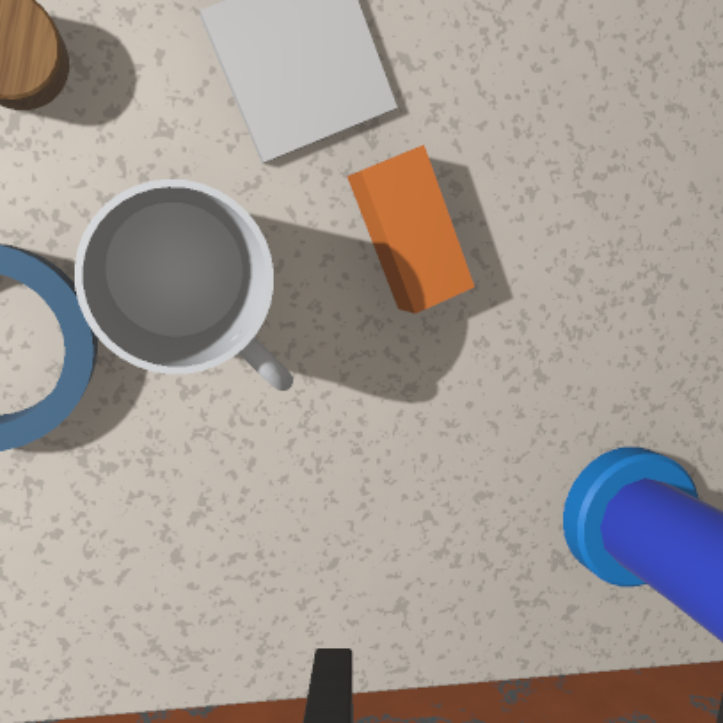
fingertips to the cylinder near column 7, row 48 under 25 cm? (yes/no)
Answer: No.
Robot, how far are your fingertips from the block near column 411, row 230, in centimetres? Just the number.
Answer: 29.0
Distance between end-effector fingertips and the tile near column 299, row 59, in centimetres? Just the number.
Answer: 33.9
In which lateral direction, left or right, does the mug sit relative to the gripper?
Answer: left
